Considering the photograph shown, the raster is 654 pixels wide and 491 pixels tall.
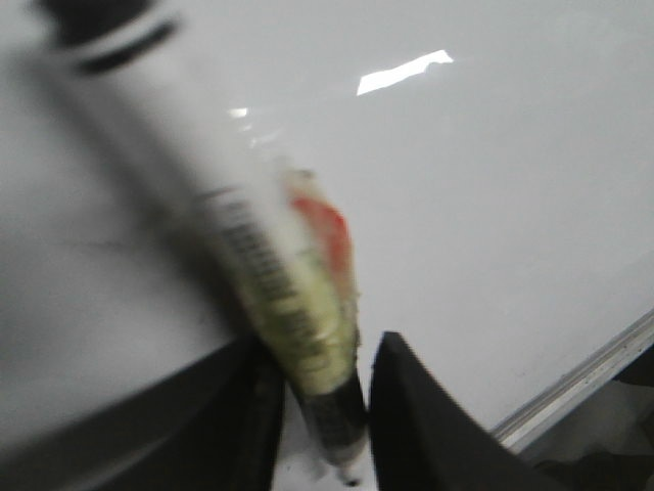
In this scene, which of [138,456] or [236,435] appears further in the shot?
[138,456]

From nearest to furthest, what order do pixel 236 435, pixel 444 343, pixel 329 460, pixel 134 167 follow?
pixel 236 435, pixel 134 167, pixel 329 460, pixel 444 343

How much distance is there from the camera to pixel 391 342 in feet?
0.358

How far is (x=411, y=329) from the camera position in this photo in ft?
0.459

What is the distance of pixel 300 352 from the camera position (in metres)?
0.094

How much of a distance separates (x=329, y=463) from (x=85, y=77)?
3.81 inches

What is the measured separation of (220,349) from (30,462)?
0.132 ft

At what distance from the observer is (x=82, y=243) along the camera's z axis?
0.286ft

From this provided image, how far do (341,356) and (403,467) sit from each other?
0.023 m

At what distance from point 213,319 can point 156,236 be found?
0.023 metres

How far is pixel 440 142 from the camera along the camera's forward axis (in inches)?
4.85

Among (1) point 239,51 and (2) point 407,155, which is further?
(2) point 407,155

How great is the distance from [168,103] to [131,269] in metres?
0.031

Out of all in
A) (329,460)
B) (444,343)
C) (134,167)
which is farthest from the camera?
(444,343)

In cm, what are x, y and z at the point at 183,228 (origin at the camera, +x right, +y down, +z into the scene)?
(-2.8, 0.1, 9.7)

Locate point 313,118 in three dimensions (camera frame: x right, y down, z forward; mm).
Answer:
(-3, -21, 100)

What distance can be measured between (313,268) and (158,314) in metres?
0.033

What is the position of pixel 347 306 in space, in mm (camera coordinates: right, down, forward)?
(4, 16, 101)

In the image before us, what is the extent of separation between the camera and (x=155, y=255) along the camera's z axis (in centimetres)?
9.4

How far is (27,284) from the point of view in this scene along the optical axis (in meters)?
0.085

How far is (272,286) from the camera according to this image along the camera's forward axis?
0.088m

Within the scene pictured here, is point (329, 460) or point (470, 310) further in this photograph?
point (470, 310)

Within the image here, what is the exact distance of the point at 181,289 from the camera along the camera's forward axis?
0.326 feet
